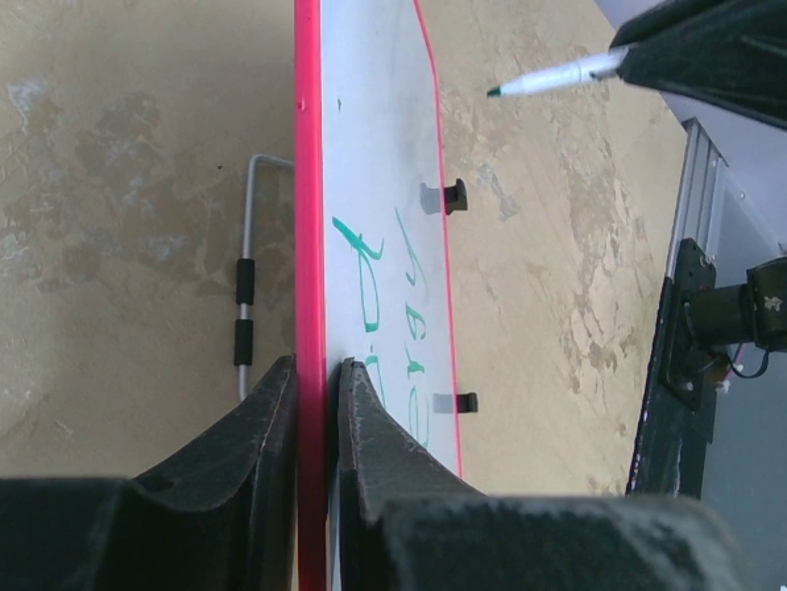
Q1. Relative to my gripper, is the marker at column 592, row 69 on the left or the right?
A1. Pretty sure it's right.

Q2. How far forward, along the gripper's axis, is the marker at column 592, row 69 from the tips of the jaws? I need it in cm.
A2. Looks like 11.6 centimetres.

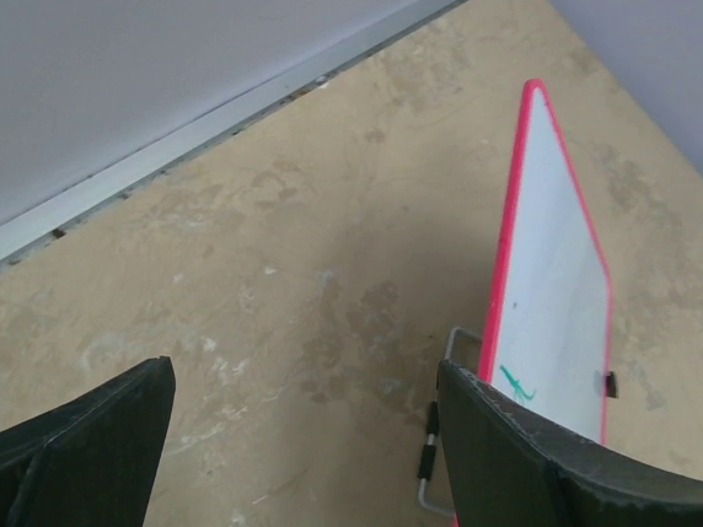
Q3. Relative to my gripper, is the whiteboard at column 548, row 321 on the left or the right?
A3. Pretty sure it's right.

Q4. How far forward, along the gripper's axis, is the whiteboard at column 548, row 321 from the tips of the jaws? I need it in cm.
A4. Looks like 12.0 centimetres.

